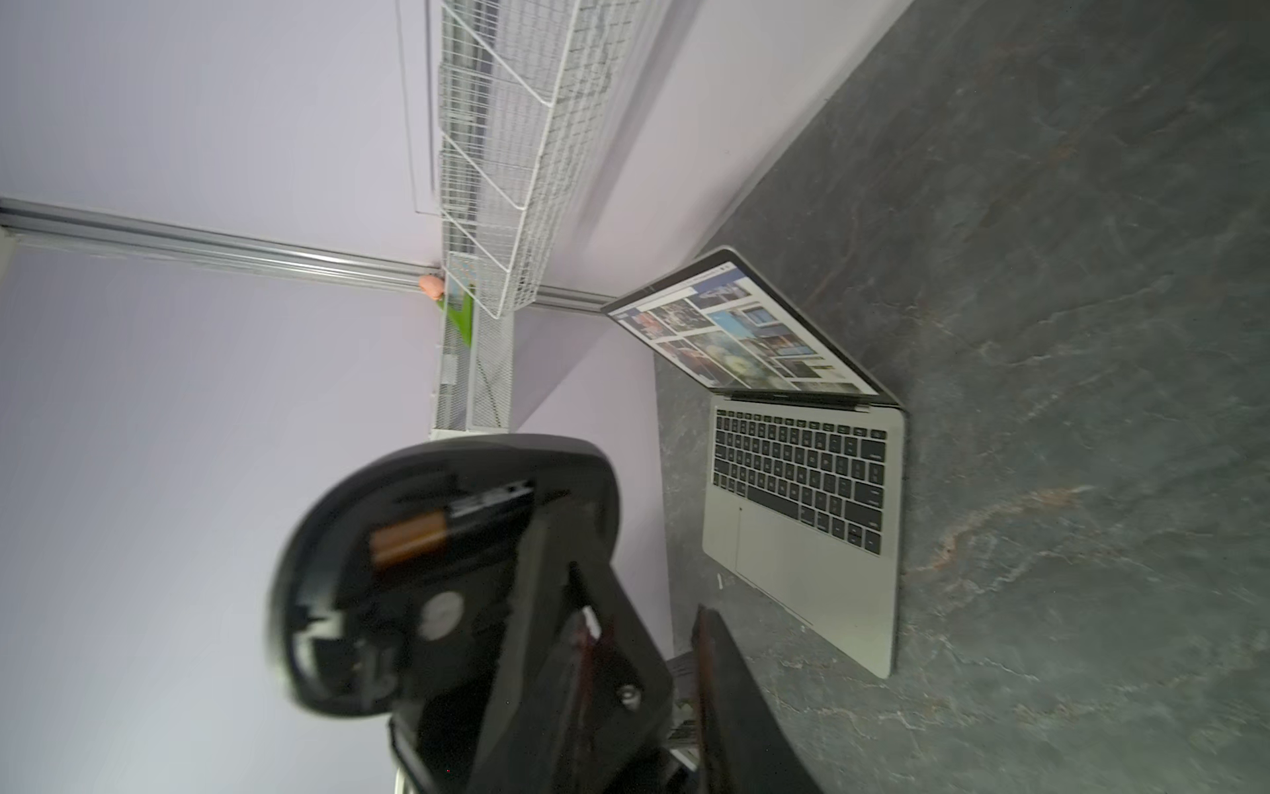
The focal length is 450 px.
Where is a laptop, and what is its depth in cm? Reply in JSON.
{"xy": [804, 467], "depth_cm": 47.5}
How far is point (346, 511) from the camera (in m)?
0.09
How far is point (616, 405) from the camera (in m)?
0.88
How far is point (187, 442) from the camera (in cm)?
63.7
